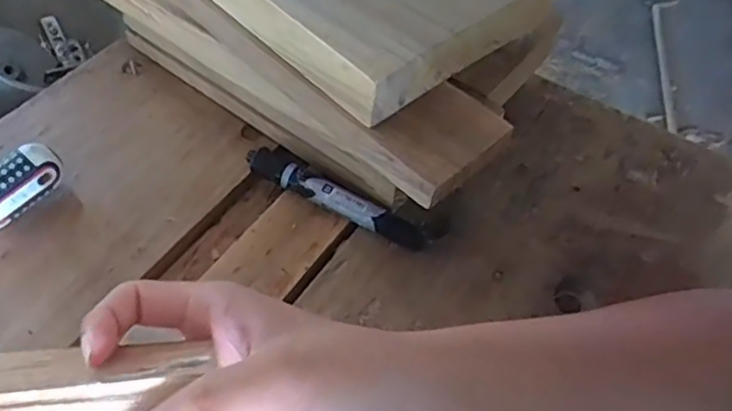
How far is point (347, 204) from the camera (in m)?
0.410
